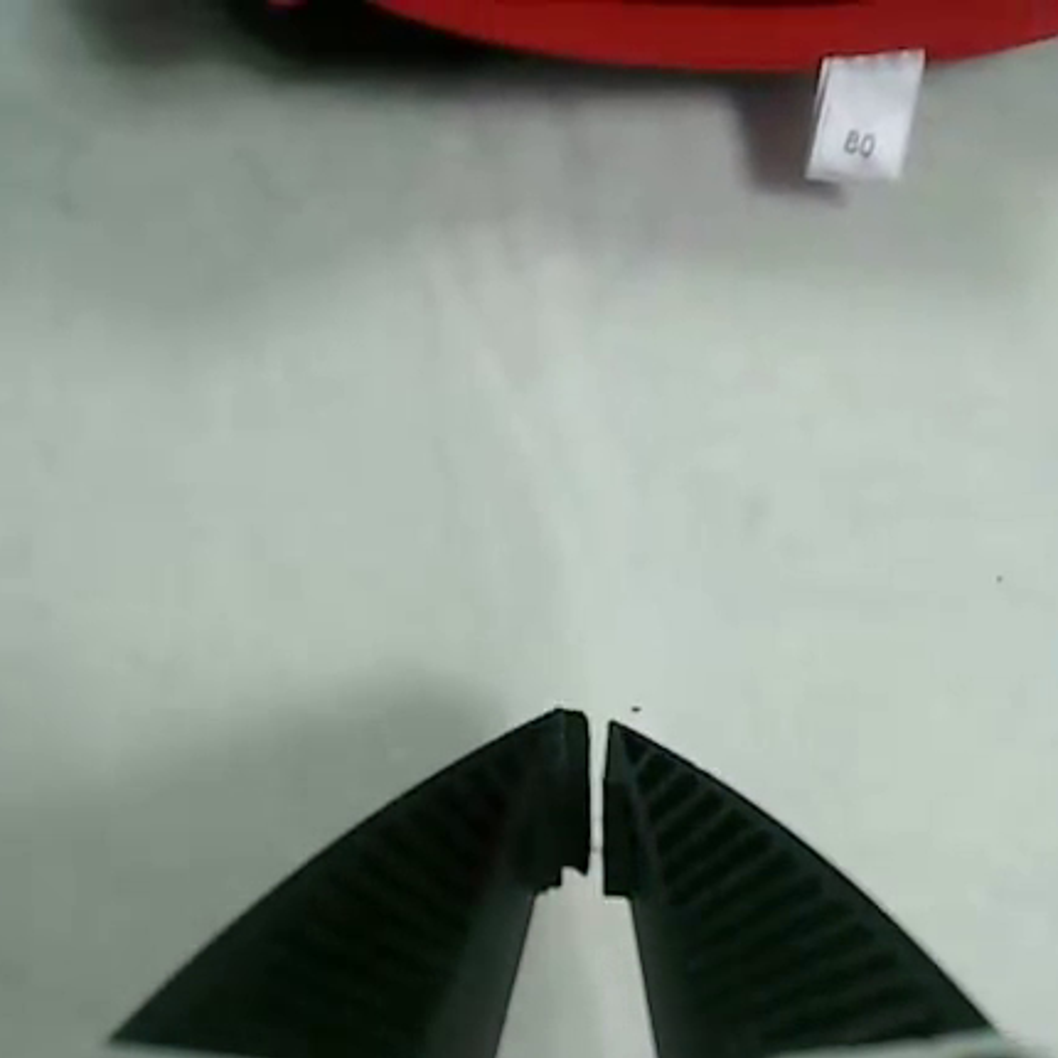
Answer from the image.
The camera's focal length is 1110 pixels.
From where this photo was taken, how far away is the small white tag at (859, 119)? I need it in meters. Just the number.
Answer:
0.152
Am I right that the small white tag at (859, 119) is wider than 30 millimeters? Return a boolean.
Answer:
false
